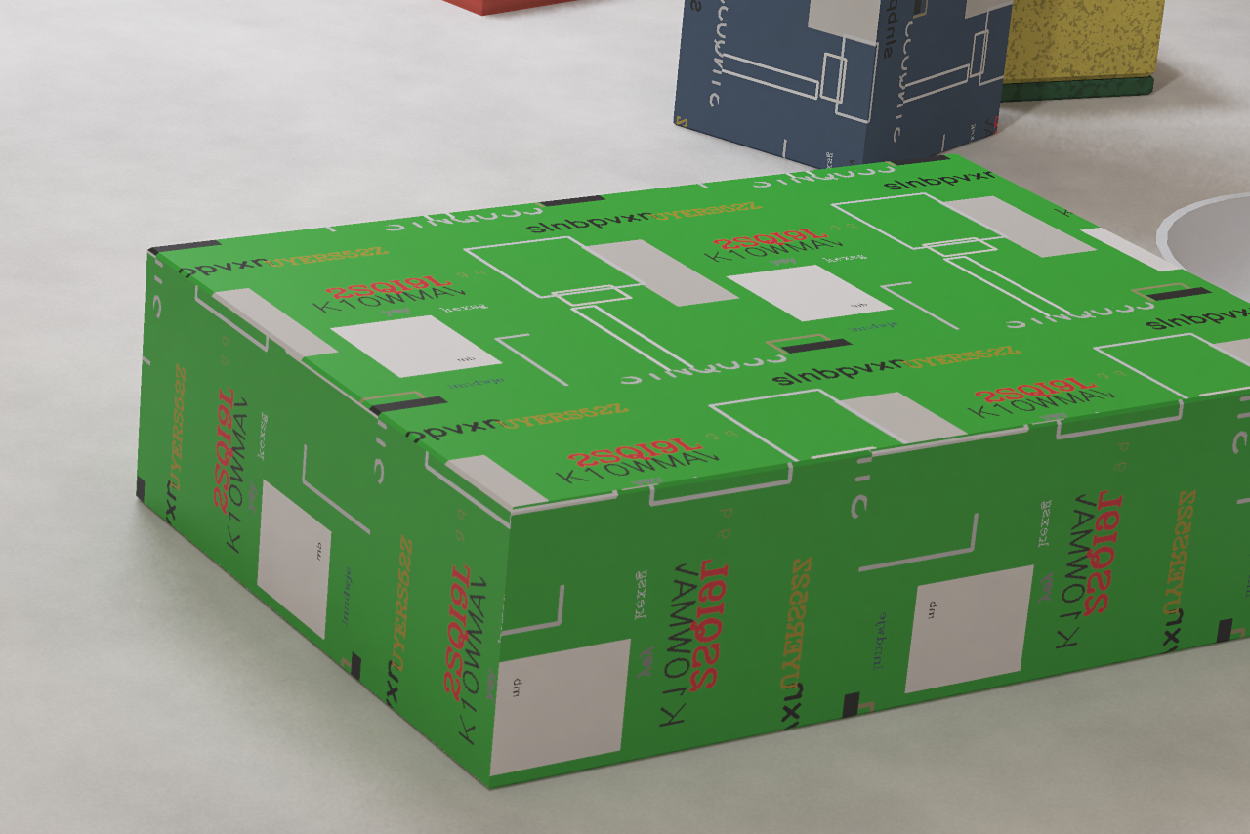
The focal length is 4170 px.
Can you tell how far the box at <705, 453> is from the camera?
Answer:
around 87.1 centimetres
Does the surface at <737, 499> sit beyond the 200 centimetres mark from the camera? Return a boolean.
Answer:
false
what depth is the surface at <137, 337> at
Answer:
around 108.3 centimetres
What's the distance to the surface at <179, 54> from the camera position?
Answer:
around 132.1 centimetres
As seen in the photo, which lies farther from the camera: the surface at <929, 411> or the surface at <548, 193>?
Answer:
the surface at <548, 193>
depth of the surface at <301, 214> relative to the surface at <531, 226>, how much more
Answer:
around 18.8 centimetres
